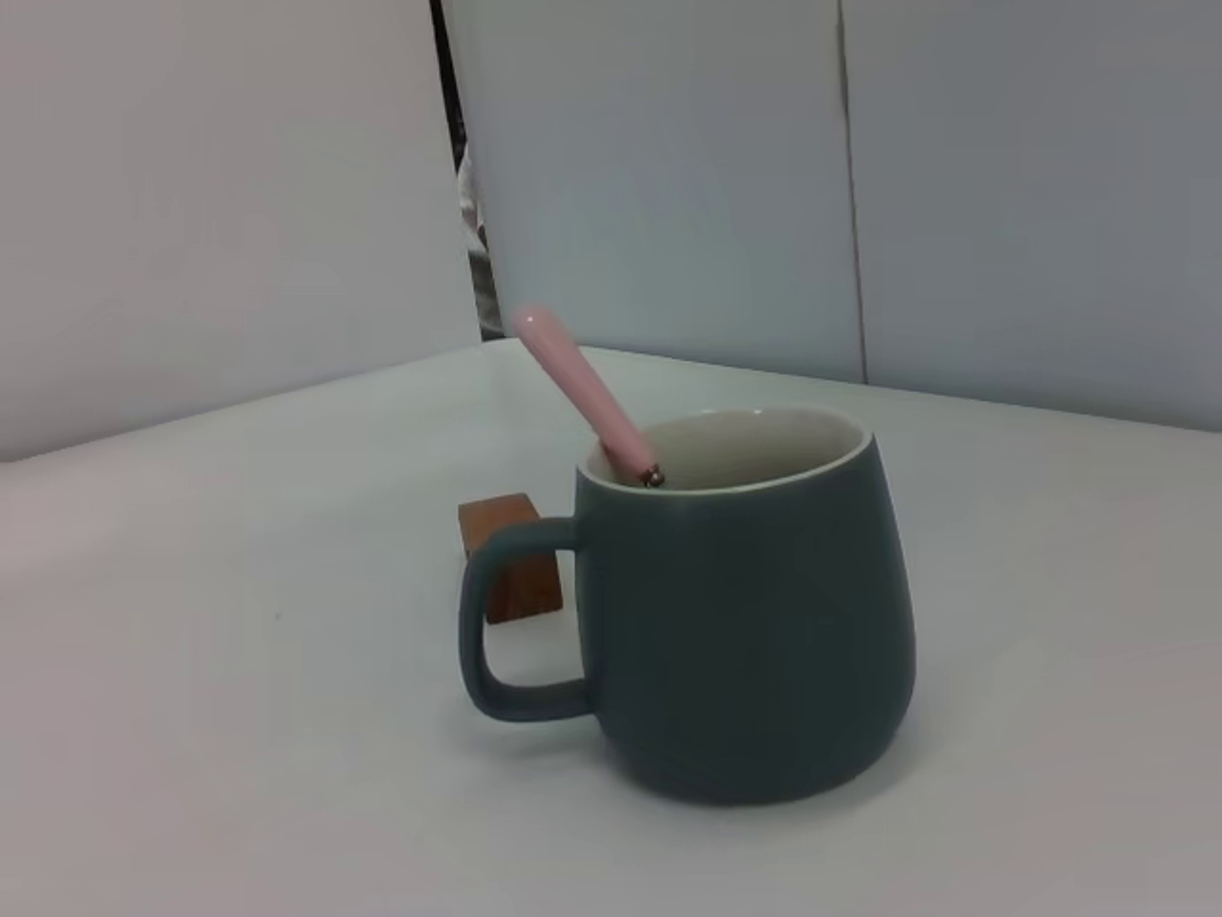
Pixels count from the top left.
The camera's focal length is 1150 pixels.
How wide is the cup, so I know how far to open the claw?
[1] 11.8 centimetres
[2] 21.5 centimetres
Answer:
1
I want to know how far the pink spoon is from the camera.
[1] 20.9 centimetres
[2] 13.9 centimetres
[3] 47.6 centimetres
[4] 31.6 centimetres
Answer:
4
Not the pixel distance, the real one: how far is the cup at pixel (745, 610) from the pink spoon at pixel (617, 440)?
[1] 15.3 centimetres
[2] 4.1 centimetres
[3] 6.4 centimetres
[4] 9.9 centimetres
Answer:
3
